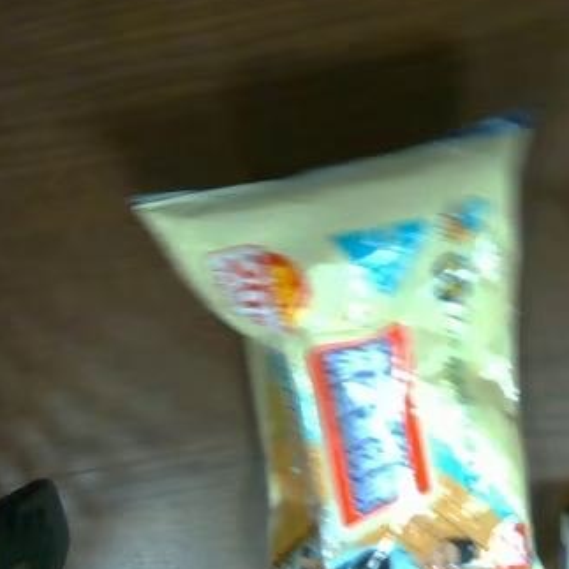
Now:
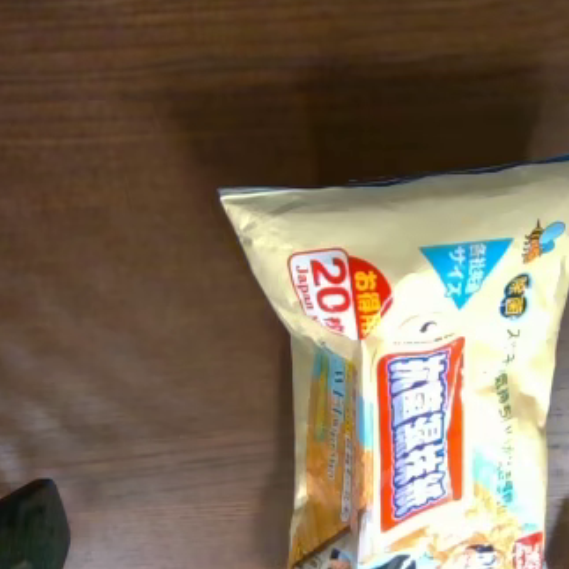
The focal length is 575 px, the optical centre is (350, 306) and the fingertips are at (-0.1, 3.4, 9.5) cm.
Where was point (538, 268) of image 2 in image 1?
[465, 246]
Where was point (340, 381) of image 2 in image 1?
[287, 377]
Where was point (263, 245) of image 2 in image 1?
[182, 248]
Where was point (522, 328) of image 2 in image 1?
[464, 310]
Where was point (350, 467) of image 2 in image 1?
[306, 463]
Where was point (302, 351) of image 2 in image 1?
[253, 350]
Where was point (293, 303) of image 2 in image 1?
[217, 302]
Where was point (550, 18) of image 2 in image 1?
out of view
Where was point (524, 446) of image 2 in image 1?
[489, 433]
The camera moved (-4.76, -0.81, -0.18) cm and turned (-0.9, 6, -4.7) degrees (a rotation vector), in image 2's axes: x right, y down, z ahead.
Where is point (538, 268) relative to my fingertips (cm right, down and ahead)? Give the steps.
Same point in image 1: (465, 246)
Lens distortion: small
With the camera's turn undone = (465, 246) rotated by (0.9, -6, 4.7) degrees = (408, 245)
Parallax in x = 408 - 538 = -130 px
Pixels from centre = 408 - 350 = 58 px
Depth = (focal length × move right - pixels from centre × move ahead) / parallax = (575 × (-4.76) - 58 × (-0.18)) / (-130) = (-2737 - (-10.44)) / (-130) = -2726.56 / (-130) = 21.0 cm
Right of the camera = (x - centre x) × depth / focal length = (538 - 350) × 21.0 / 575 = 6.9 cm
Down from the camera = (y - centre y) × depth / focal length = (268 - 306) × 21.0 / 575 = -1.4 cm
Offset = (right, down, depth) - fingertips = (6.9, -1.4, 21.0) - (-0.1, 3.4, 9.5) = (7.0, -4.8, 11.5) cm
Would the fingertips close on that exact spot? no
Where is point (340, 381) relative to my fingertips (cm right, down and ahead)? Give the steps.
Same point in image 1: (287, 377)
Lens distortion: small
With the camera's turn undone = (287, 377) rotated by (0.9, -6, 4.7) degrees = (220, 361)
Parallax in x = 220 - 340 = -120 px
Pixels from centre = 220 - 350 = -130 px
Depth = (focal length × move right - pixels from centre × move ahead) / parallax = (575 × (-4.76) - (-130) × (-0.18)) / (-120) = (-2737 - 23.4) / (-120) = -2760.4 / (-120) = 23.0 cm
Right of the camera = (x - centre x) × depth / focal length = (340 - 350) × 23.0 / 575 = -0.4 cm
Down from the camera = (y - centre y) × depth / focal length = (381 - 306) × 23.0 / 575 = 3.0 cm
Offset = (right, down, depth) - fingertips = (-0.4, 3.0, 23.0) - (-0.1, 3.4, 9.5) = (-0.3, -0.4, 13.5) cm
Would the fingertips close on that exact spot? no
